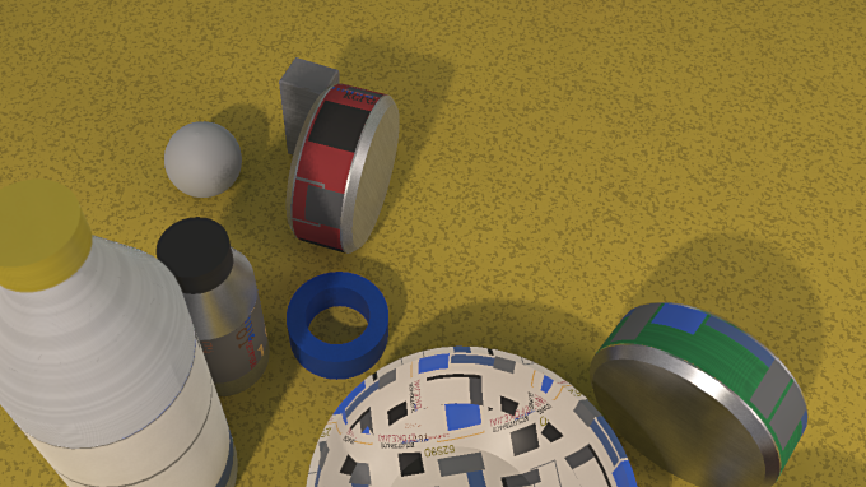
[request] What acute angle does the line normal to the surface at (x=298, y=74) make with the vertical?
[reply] around 0°
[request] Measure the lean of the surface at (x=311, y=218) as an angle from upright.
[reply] around 11°
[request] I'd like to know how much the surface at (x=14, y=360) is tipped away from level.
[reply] around 62°
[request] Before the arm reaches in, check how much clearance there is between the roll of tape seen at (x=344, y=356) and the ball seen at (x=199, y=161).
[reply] around 3.1 inches
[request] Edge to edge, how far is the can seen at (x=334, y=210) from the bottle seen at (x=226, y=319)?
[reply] around 1.5 inches
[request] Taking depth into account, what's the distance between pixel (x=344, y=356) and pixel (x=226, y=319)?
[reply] around 2.8 inches
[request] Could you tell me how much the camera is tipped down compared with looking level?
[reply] around 56°
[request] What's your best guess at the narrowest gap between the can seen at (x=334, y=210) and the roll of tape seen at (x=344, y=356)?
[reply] around 0.4 inches
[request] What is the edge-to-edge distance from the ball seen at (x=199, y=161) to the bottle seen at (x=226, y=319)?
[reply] around 2.7 inches
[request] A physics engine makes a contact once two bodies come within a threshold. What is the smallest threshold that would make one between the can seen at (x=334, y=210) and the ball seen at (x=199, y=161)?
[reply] around 1.8 inches
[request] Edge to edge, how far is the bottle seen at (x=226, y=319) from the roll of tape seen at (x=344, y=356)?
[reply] around 0.4 inches
